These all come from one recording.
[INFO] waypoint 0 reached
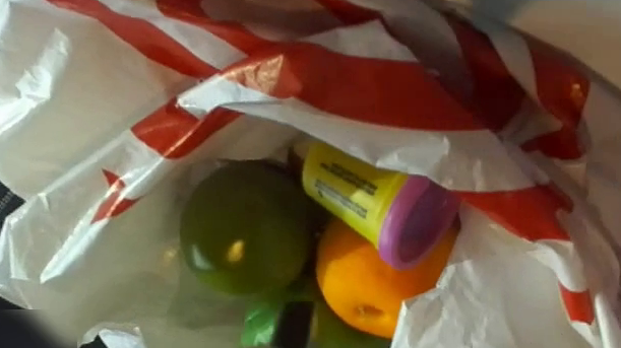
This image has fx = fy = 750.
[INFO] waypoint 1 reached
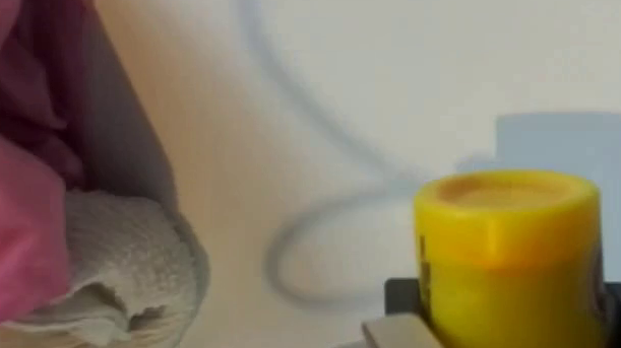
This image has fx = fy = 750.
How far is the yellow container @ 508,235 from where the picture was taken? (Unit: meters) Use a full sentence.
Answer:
From the viewpoint of this photo, the yellow container @ 508,235 is 0.125 m away.
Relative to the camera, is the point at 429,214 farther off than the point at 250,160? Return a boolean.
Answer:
False
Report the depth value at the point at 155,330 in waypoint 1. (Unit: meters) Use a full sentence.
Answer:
The point at 155,330 in waypoint 1 sits 0.294 m from the camera.
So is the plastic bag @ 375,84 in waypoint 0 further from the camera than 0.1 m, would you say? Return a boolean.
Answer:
True
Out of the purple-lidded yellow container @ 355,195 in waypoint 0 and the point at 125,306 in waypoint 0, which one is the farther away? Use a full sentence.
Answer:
Between the purple-lidded yellow container @ 355,195 in waypoint 0 and the point at 125,306 in waypoint 0, the more distant from the lens is the point at 125,306 in waypoint 0.
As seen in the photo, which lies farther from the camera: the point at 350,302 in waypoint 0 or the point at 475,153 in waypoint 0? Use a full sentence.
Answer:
Of the point at 350,302 in waypoint 0 and the point at 475,153 in waypoint 0, the one farther from the camera is the point at 350,302 in waypoint 0.
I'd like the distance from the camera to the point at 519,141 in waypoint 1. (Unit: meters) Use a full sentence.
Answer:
The camera sees the point at 519,141 in waypoint 1 at a depth of 0.212 m.
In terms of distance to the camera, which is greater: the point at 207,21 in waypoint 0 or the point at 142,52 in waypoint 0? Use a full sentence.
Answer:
Checking the point at 207,21 in waypoint 0 against the point at 142,52 in waypoint 0, the farther from the camera turns out to be the point at 142,52 in waypoint 0.
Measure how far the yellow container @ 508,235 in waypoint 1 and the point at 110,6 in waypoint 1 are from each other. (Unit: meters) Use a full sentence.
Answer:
The yellow container @ 508,235 in waypoint 1 and the point at 110,6 in waypoint 1 sit about 0.177 m from each other.
